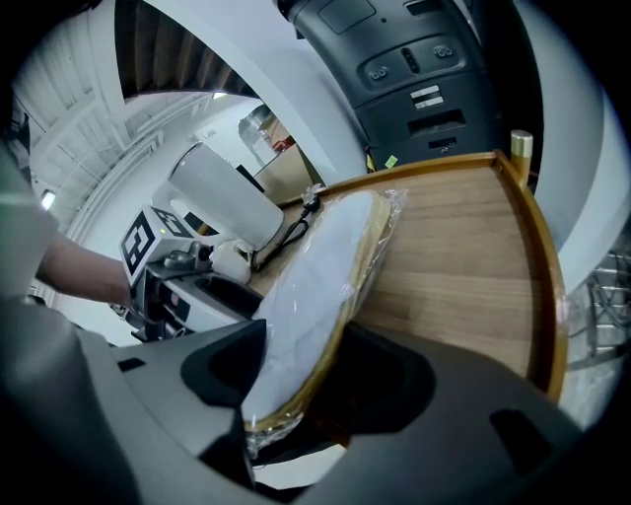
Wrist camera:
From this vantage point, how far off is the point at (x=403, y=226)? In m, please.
0.140 m.
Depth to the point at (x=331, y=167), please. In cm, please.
59.4 cm.
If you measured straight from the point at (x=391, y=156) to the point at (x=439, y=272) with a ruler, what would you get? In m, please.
0.635 m.
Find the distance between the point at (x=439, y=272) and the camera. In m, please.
0.094 m.
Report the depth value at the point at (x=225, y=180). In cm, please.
26.8 cm.
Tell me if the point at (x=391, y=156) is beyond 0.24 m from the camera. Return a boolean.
True
